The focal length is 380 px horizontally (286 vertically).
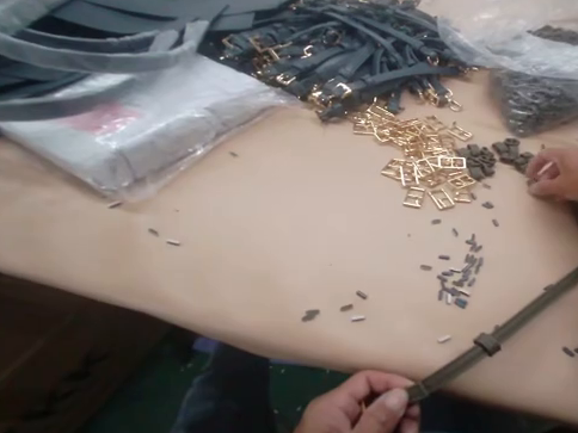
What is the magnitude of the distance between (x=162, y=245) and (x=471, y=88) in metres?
0.44

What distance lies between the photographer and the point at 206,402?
0.60 meters

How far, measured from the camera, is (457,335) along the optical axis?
0.28 metres

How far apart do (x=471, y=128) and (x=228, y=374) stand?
0.58 metres

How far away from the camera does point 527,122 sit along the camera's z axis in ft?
1.26

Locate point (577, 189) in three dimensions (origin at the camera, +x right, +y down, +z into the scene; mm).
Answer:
(242, -29, 265)

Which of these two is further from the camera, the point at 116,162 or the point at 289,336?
the point at 116,162

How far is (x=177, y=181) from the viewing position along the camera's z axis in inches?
16.41

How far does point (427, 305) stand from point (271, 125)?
301 mm

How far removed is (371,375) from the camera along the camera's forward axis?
26.5cm

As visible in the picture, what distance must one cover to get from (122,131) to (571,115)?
49.2cm

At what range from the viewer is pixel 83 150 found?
1.281ft

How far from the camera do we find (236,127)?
44.4cm

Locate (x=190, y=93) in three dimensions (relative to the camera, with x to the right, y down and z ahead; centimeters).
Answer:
(-9.0, -16.5, 42.1)

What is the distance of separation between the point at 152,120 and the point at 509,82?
0.39 metres

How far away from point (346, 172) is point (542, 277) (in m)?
0.23

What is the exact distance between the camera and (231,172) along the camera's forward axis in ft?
1.35

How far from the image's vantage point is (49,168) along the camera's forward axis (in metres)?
0.43

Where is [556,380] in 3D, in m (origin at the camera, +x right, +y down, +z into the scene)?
(0.192, 0.162, 0.244)
